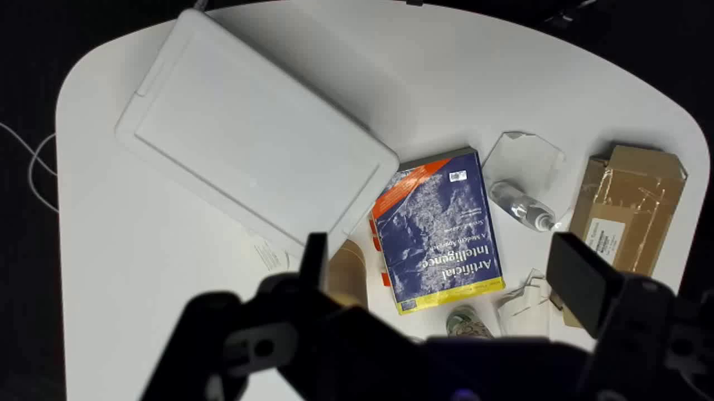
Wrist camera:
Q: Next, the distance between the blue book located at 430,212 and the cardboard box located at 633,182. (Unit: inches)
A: 12.5 inches.
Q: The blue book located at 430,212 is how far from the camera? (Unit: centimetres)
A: 64.3 centimetres.
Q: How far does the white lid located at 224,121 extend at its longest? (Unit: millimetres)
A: 331 millimetres.
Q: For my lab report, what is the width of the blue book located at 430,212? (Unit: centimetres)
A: 17.8 centimetres.
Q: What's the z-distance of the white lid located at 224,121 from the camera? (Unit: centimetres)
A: 53.1 centimetres.
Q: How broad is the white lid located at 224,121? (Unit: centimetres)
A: 20.0 centimetres.
